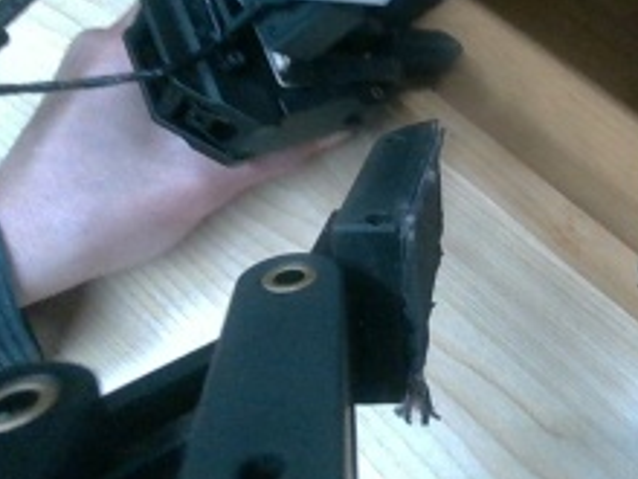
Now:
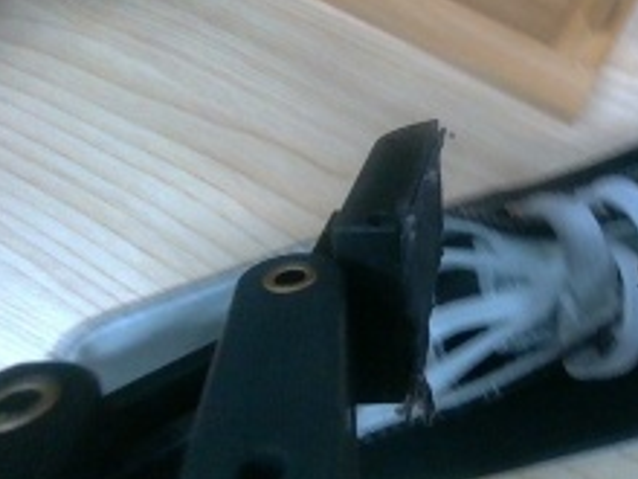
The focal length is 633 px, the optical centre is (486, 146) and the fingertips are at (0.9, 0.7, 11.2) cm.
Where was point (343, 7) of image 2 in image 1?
[574, 266]
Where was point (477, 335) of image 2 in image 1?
out of view
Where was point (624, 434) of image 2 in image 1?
out of view
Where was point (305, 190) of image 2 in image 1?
[521, 441]
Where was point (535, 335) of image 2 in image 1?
out of view
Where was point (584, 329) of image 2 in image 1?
out of view
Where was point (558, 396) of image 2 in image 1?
out of view
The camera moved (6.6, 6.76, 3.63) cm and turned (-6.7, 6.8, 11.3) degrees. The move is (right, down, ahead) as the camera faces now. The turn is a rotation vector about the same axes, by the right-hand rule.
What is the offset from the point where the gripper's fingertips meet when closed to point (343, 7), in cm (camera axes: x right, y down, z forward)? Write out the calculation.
Match in image 1: (574, 266)
Lens distortion: small
Without the rotation = (574, 266) rotated by (6.7, -6.8, -11.3) degrees = (512, 178)
Parallax in y = 178 - 7 = 171 px
Pixels from centre = 178 - 146 = 32 px
Depth = (focal length * move down - pixels from centre * move ahead) / parallax = (633 * 6.76 - 32 * 3.63) / 171 = (4279.08 - 116.16) / 171 = 4162.92 / 171 = 24.3 cm
Right of the camera = (x - centre x) * depth / focal length = (343 - 486) * 24.3 / 633 = -5.5 cm
Down from the camera = (y - centre y) * depth / focal length = (7 - 146) * 24.3 / 633 = -5.3 cm
Offset = (right, down, depth) - fingertips = (-5.5, -5.3, 24.3) - (0.9, 0.7, 11.2) = (-6.4, -6.0, 13.1) cm
Is that point where the fingertips would close? no
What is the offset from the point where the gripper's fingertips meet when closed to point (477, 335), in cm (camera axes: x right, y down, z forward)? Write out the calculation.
Match in image 1: out of view, so can't triangulate
Depth by eye ~ 17.0 cm
Right of the camera = (x - centre x) * depth / focal length = (477 - 486) * 17.0 / 633 = -0.2 cm
Down from the camera = (y - centre y) * depth / focal length = (335 - 146) * 17.0 / 633 = 5.1 cm
Offset = (right, down, depth) - fingertips = (-0.2, 5.1, 17.0) - (0.9, 0.7, 11.2) = (-1.1, 4.4, 5.8) cm
Is that point where the fingertips would close? no
